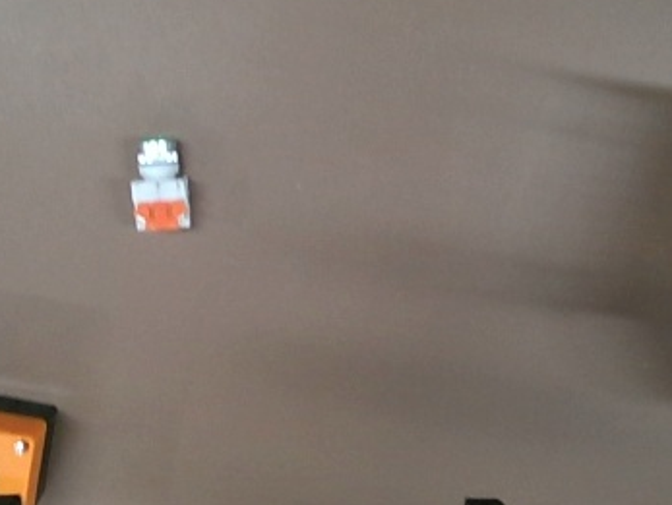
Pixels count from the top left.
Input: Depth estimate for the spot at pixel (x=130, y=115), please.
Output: 52 centimeters
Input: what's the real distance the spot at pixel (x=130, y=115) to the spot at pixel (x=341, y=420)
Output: 28 centimeters
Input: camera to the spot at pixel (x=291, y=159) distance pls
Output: 54 centimeters
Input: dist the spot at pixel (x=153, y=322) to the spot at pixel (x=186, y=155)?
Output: 13 centimeters
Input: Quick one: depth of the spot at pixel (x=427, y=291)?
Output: 57 centimeters
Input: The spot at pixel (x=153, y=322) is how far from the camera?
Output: 55 centimeters
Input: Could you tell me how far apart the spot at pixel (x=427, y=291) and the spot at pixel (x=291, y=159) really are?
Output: 14 centimeters
